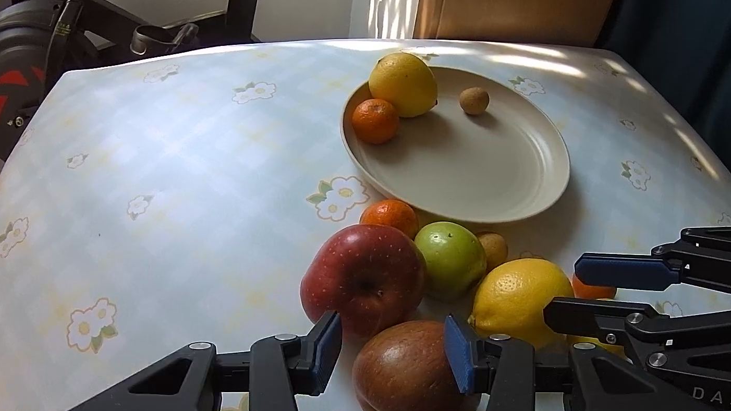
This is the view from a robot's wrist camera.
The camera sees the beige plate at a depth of 32.5 cm.
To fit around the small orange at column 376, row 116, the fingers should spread 3.8 cm.
